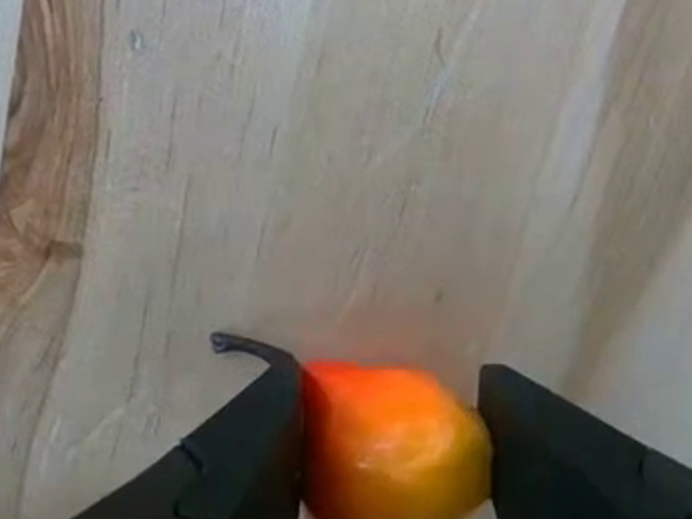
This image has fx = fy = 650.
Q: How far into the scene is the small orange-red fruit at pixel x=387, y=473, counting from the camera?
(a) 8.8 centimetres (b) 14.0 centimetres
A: (a)
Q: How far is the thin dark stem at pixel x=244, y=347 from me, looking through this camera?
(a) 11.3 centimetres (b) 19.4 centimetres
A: (a)
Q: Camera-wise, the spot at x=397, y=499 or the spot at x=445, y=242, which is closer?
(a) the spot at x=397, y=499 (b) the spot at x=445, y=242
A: (a)
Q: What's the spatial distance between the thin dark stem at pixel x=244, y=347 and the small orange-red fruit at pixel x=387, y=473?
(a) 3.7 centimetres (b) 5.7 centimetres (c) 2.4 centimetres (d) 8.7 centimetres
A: (a)
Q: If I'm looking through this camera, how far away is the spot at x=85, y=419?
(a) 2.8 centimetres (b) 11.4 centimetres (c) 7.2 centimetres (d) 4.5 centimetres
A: (b)
